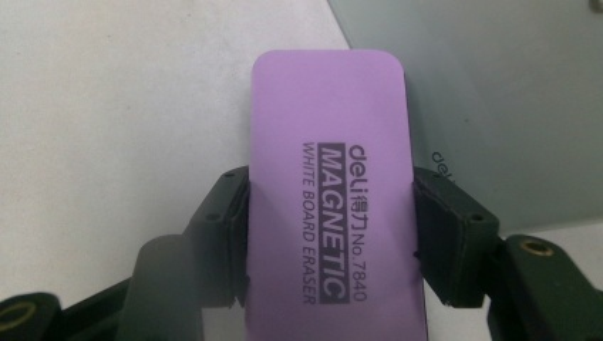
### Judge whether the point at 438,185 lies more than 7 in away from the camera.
no

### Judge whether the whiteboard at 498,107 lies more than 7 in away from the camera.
no

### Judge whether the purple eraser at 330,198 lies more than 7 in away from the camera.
no

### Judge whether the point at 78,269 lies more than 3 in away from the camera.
yes

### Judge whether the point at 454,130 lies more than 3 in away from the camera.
yes

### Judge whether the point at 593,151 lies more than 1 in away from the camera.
yes

